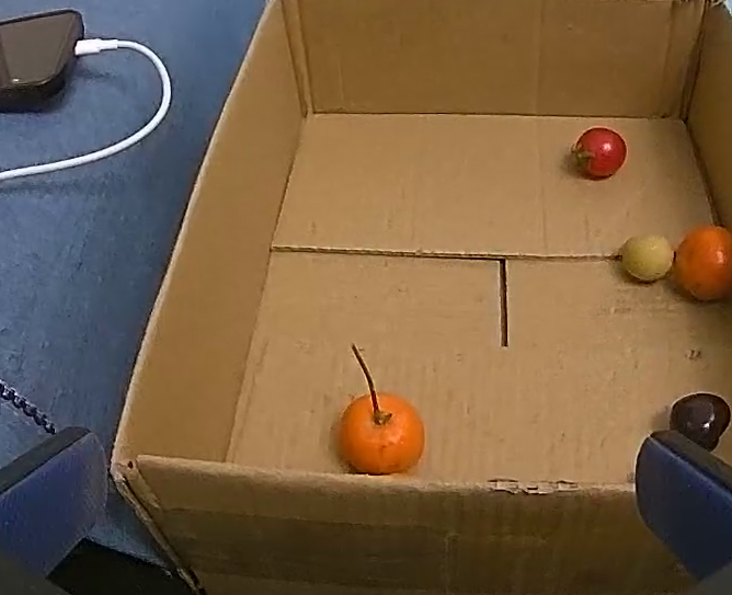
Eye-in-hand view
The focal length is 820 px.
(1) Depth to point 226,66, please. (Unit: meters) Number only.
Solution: 0.525
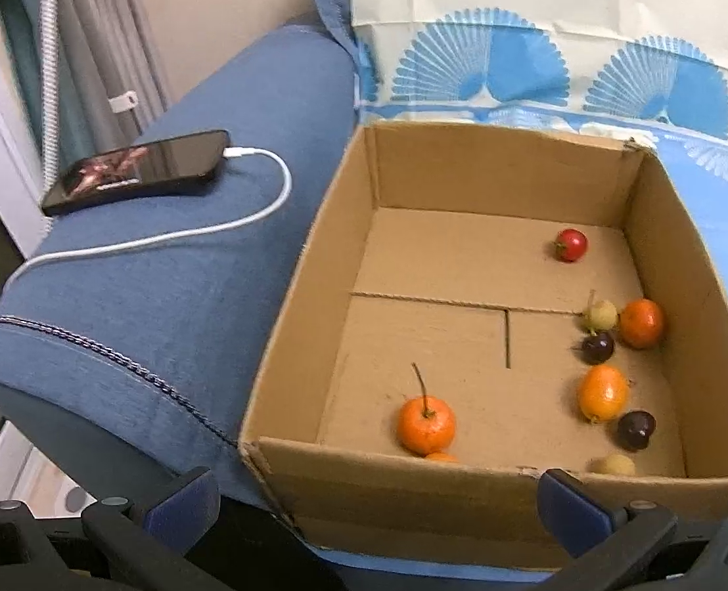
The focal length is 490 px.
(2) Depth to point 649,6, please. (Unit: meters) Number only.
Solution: 0.553
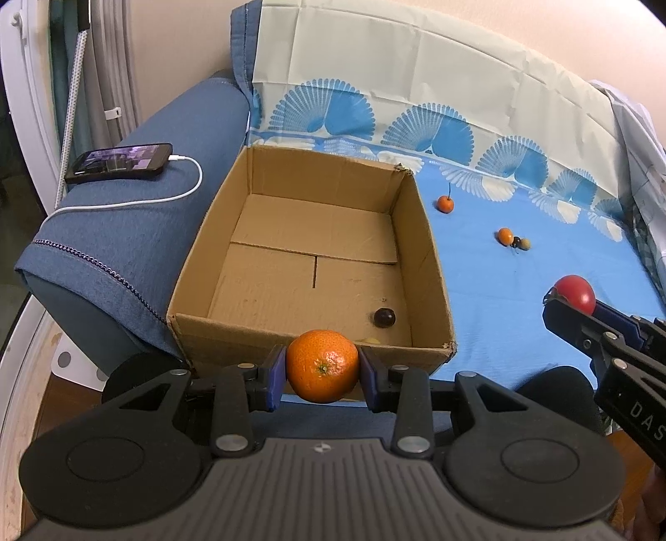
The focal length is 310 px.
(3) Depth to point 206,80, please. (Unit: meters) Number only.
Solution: 0.661
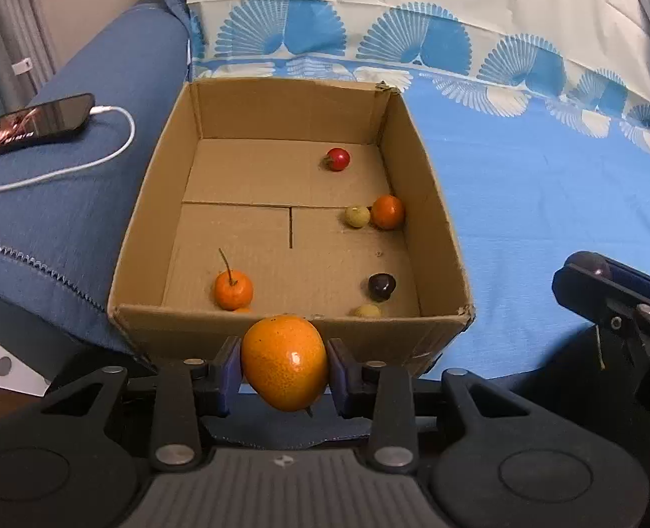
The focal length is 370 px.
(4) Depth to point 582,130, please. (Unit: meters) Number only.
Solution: 0.708
